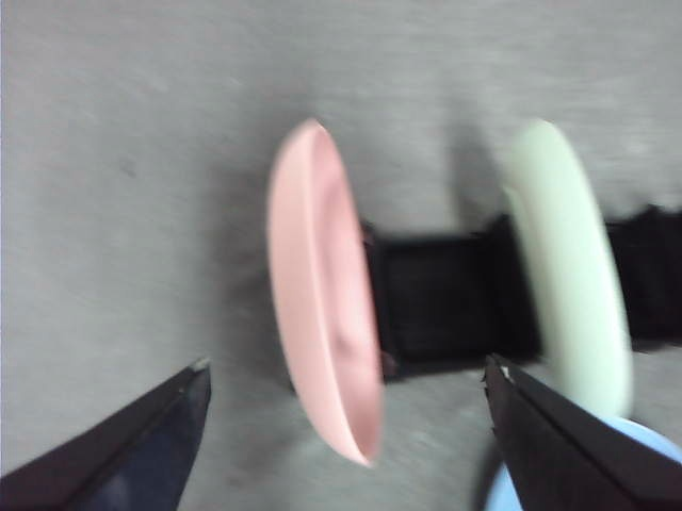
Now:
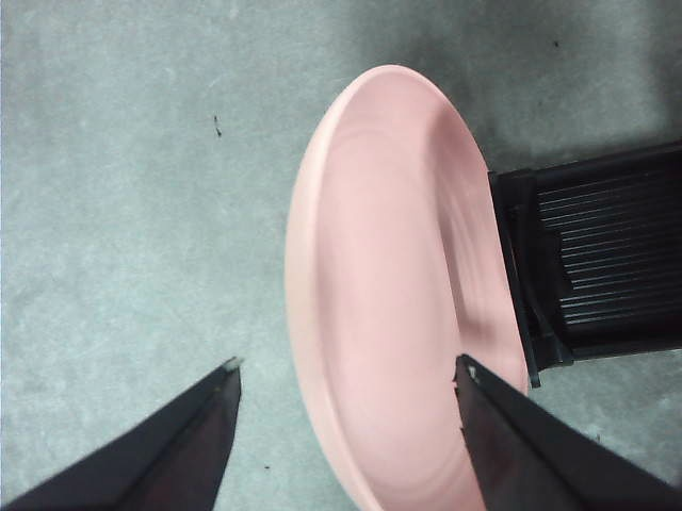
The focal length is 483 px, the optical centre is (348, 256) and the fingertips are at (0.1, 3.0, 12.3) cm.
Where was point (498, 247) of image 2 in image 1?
[370, 287]
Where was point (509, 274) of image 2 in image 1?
[377, 306]
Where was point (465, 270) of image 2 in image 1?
[344, 300]
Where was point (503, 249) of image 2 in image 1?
[373, 289]
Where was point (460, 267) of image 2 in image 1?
[341, 297]
